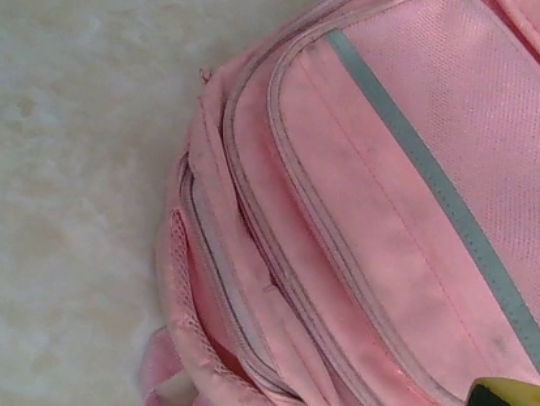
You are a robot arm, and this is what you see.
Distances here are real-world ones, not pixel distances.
Operator: dist the spot at (x=458, y=35) to the spot at (x=112, y=342)?
Robot: It comes to 25.0 centimetres.
Operator: The spot at (x=442, y=222) from the spot at (x=320, y=58), distance?
Robot: Looks like 10.5 centimetres.
Operator: Tell me the distance from the viewpoint to the spot at (x=468, y=26).
Robot: Looks like 29.0 centimetres.
Operator: depth of the spot at (x=501, y=141)
Robot: That's 27.6 centimetres.
Operator: distance the spot at (x=468, y=26) and the spot at (x=440, y=63)
Robot: Just about 2.6 centimetres.
Operator: Looking at this photo, what's the depth of the spot at (x=440, y=63)?
Robot: It's 28.6 centimetres away.
Operator: the depth at the spot at (x=112, y=342)?
Robot: 27.5 centimetres or so.
Operator: How far off is the spot at (x=458, y=35) from whoever took this picture?
Robot: Approximately 28.9 centimetres.
